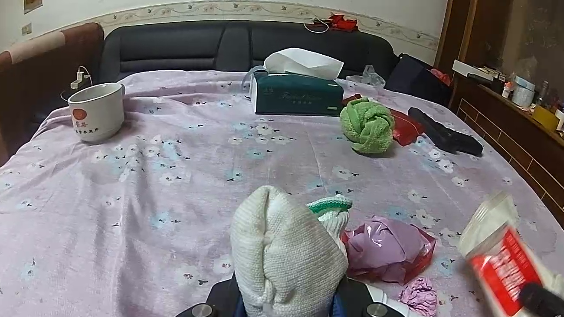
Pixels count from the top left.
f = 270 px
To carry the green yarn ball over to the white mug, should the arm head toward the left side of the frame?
yes
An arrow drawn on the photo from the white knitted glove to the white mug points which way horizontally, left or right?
left
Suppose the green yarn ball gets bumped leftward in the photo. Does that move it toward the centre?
yes
